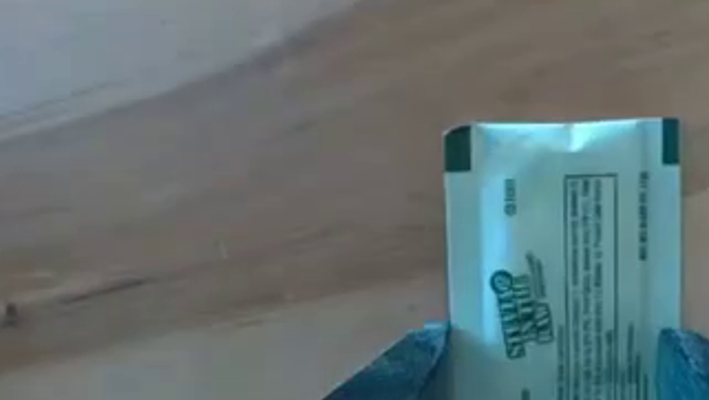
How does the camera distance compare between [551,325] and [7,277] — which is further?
[7,277]

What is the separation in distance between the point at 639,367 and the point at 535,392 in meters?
0.016

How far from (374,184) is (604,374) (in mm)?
43

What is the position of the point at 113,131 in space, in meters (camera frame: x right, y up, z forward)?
(-0.034, 0.010, 0.114)

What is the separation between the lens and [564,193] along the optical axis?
0.098 metres

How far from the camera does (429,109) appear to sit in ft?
0.337

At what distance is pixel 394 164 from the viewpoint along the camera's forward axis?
0.343 feet

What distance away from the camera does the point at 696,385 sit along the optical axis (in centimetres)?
8.4

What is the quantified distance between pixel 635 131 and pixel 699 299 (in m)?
0.026

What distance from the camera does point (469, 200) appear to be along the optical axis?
0.102 meters

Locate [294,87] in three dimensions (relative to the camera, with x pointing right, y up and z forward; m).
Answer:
(-0.008, 0.016, 0.107)

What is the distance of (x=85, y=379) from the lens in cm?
11.8

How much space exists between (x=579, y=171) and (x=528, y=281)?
1.7 cm

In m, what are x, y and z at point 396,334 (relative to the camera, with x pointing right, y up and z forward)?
(0.006, -0.020, 0.107)

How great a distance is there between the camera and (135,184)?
0.114m

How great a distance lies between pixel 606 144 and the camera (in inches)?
3.81

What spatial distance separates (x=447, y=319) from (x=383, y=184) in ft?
0.072

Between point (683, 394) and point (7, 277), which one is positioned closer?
point (683, 394)

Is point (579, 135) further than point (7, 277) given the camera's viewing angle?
No

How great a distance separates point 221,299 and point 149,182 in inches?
0.79

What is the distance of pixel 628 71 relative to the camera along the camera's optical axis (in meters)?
0.096
